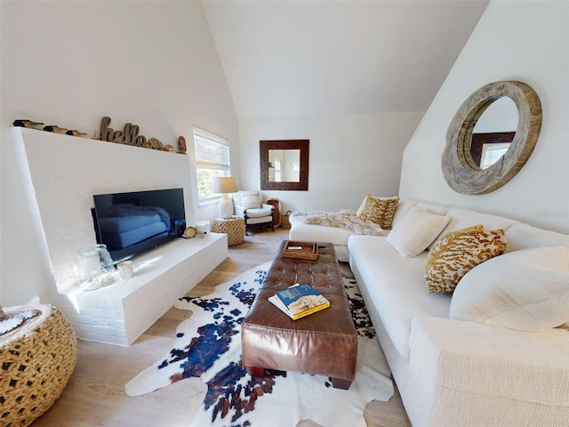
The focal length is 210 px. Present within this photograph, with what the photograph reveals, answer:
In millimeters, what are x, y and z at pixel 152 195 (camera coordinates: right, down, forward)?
(-1340, -185, 2100)

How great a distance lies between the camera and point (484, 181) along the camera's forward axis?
1640 mm

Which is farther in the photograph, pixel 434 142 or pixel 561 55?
pixel 434 142

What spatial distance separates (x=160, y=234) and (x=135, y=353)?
1.17 meters

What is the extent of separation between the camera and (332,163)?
4.67 m

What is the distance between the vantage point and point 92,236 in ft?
5.27

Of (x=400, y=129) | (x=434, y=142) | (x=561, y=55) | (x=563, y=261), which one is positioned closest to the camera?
(x=563, y=261)

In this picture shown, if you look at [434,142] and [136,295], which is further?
[434,142]

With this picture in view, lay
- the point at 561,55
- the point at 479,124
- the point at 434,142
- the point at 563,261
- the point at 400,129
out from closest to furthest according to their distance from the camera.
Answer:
the point at 563,261 → the point at 561,55 → the point at 479,124 → the point at 434,142 → the point at 400,129

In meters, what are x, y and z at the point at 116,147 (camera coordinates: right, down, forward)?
(-1.44, -0.57, 1.77)

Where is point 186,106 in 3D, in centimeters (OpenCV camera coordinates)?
(-135, -147, 284)

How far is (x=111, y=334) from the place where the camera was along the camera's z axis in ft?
4.58

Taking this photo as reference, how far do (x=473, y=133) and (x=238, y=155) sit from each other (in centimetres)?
412

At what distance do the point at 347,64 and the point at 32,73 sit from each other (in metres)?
3.72

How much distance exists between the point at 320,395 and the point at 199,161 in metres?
3.28

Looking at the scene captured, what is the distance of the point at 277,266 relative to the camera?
5.41ft

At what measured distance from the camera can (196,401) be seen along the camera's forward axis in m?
1.05

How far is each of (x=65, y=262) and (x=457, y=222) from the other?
9.61 ft

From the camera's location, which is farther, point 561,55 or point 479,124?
point 479,124

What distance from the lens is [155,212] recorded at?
7.02 feet

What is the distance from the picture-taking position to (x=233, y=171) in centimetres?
457

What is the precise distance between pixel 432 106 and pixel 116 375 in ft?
12.8

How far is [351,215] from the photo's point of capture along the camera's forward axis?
312 cm
